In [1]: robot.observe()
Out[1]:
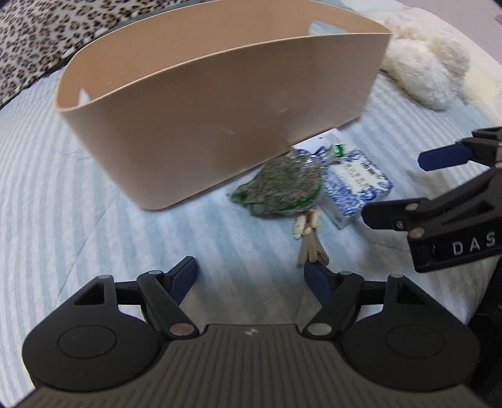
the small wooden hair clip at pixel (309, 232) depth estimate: 162 millimeters
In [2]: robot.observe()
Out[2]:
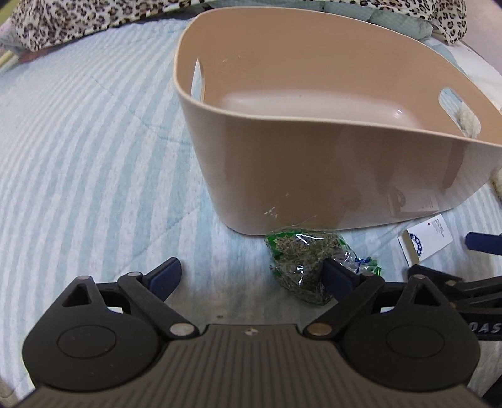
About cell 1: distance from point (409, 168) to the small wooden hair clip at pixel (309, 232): 149 millimeters
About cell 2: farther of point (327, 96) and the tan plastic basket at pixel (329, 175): point (327, 96)
